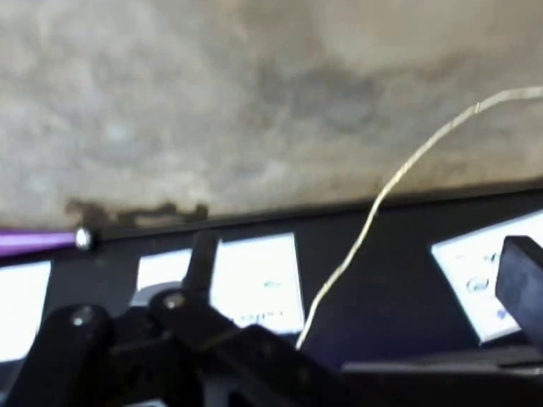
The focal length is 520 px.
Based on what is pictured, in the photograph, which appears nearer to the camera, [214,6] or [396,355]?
[214,6]

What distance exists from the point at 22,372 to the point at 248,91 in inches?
6.76

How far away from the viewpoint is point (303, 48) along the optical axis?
0.726 feet

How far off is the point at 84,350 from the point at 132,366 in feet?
0.06

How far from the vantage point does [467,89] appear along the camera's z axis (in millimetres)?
243

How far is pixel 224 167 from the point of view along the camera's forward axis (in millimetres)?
280

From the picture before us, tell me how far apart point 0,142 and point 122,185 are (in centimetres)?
6.4

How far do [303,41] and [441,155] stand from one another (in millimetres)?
109

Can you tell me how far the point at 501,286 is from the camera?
0.16m

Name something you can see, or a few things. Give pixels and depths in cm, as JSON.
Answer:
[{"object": "black rack", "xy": [372, 297], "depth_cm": 27.4}, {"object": "purple-handled spoon", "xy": [13, 243], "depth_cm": 30.2}]

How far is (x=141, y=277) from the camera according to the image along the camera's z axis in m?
0.30

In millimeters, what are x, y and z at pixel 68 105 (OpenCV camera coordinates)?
(-95, -46, 240)

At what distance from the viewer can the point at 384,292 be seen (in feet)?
0.90

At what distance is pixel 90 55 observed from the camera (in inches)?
8.60

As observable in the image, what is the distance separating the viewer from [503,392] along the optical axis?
0.299 ft

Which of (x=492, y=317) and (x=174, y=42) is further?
(x=492, y=317)

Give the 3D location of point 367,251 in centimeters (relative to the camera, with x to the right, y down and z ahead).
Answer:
(5.4, 2.7, 28.9)

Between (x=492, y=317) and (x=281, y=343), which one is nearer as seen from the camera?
(x=281, y=343)
